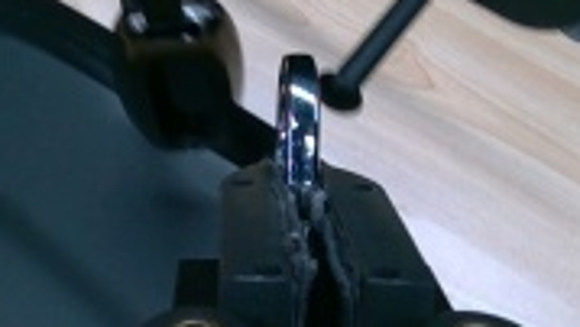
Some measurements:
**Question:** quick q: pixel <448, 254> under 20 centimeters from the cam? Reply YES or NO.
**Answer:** NO

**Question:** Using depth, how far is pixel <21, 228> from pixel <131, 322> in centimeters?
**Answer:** approximately 6.3 centimeters

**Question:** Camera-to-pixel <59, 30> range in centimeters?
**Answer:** approximately 32.0 centimeters

